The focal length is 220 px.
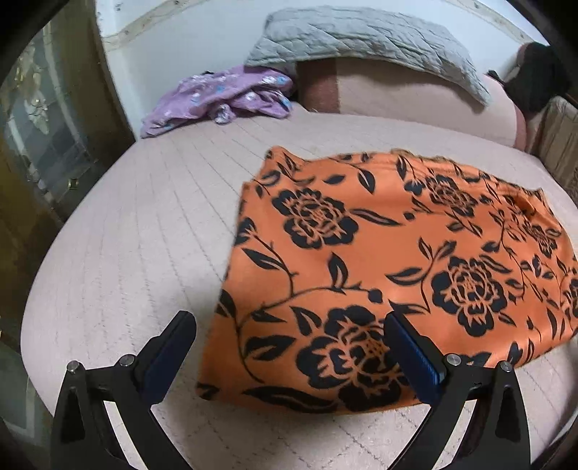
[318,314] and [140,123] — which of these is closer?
[318,314]

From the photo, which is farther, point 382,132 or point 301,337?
point 382,132

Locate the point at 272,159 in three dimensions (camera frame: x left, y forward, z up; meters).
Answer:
(0.017, 0.225, 0.095)

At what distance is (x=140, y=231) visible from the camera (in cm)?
24.1

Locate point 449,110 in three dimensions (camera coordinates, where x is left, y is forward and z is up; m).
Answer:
(-0.436, 0.393, 0.372)

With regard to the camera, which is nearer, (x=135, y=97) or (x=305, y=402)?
(x=305, y=402)

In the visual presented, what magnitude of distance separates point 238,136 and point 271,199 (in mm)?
274

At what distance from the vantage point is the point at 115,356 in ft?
0.45

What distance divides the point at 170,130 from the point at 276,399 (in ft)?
2.10

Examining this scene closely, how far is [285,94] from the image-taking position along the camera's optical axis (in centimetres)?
48.7

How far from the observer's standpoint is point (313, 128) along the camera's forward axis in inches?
15.35

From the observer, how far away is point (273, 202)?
0.20 meters

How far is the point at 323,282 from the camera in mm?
153

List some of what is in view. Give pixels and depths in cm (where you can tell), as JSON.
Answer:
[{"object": "pink bolster", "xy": [397, 93], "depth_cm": 41.2}, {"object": "orange garment", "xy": [379, 268], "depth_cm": 15.7}, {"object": "dark wooden cabinet", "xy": [43, 144]}, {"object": "grey quilted pillow", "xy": [361, 39]}, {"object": "pale quilted bed", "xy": [144, 253], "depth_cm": 21.5}, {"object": "crumpled purple garment", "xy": [223, 97], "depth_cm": 39.5}]

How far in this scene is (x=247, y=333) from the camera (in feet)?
0.41

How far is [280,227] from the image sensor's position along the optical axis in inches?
7.14

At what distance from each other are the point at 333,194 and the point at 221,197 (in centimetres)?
13.8

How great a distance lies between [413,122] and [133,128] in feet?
3.83
